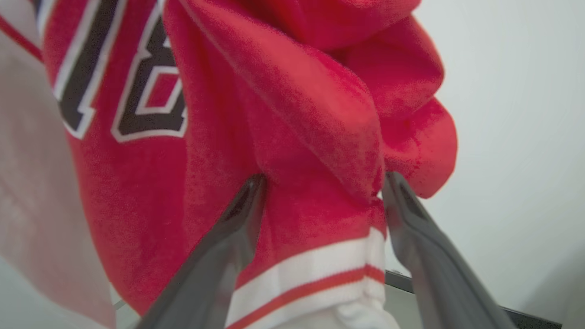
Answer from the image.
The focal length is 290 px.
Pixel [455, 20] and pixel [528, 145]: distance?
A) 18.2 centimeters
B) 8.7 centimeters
A)
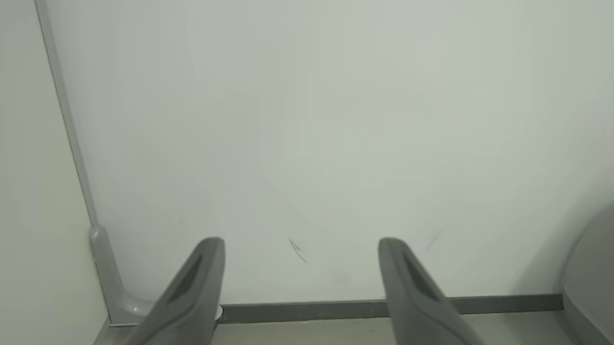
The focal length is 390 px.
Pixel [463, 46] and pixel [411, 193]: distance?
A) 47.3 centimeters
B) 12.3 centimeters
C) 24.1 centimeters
C)
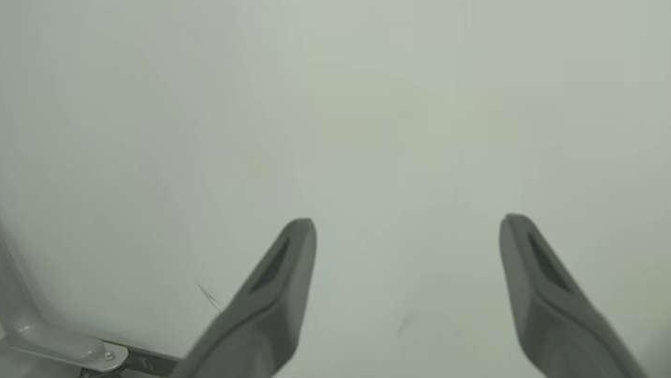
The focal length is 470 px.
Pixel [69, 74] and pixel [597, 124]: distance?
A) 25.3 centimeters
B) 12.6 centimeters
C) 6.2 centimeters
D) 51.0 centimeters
D)
